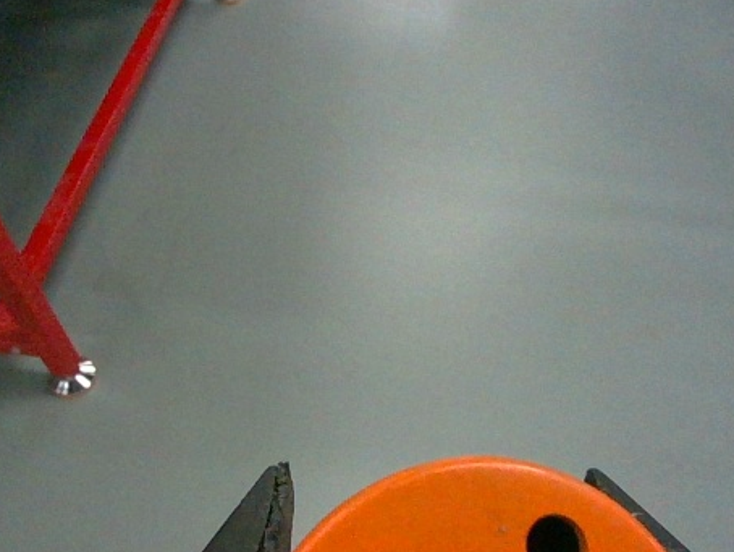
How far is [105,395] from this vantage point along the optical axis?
3.672 ft

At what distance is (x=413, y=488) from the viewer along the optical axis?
0.07 m

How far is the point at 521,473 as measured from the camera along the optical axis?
0.212ft

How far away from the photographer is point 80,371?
3.630 ft

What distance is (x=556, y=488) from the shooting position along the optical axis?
65 millimetres

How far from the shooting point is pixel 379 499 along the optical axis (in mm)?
65

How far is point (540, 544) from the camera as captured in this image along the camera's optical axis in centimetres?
6.5

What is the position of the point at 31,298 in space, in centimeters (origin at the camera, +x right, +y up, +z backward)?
(-48.5, -3.3, -92.9)

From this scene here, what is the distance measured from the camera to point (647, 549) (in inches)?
2.58

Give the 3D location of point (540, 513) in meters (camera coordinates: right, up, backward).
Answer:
(0.018, -0.024, -0.065)

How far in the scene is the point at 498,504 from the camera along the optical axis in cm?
6.5
